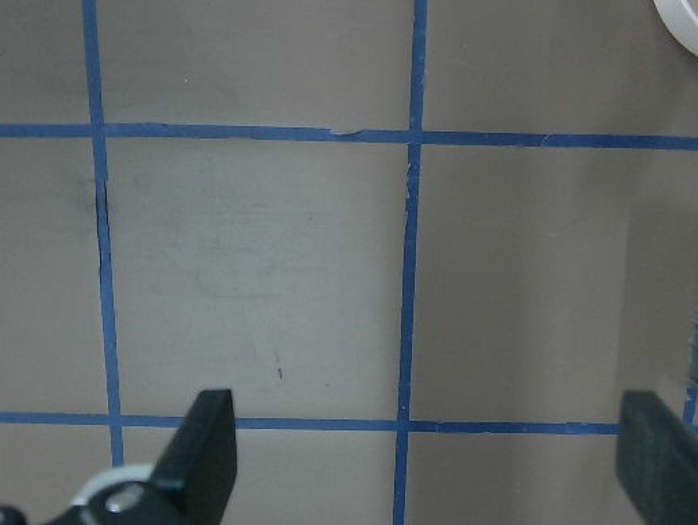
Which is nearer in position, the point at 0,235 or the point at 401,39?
the point at 401,39

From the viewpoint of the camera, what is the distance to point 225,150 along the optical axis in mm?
480

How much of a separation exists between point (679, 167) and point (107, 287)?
0.45 meters

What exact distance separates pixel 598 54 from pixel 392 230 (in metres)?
0.20

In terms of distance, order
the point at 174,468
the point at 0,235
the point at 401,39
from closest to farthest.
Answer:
the point at 174,468 → the point at 401,39 → the point at 0,235

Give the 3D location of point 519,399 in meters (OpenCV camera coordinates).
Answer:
(0.136, 0.110, 0.502)

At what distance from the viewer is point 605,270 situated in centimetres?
48.7

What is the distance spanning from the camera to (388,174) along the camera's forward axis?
18.87 inches

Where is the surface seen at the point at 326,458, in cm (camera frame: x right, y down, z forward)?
(-1.8, 15.8, 51.3)

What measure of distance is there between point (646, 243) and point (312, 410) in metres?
0.29

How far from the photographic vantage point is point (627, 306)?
0.49 meters

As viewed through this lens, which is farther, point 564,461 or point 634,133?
point 564,461

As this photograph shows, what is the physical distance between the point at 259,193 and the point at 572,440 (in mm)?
317

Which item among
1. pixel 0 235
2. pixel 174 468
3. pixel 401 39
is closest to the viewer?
pixel 174 468

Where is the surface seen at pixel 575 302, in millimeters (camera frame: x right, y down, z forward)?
(178, 31, 491)

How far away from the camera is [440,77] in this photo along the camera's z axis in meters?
0.46

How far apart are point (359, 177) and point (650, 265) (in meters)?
0.24

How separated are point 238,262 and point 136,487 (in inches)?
15.67

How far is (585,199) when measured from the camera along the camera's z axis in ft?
1.58

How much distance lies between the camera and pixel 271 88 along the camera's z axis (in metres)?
0.47

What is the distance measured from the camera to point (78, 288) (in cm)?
50.1

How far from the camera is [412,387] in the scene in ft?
1.65

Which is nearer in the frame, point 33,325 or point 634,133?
point 634,133
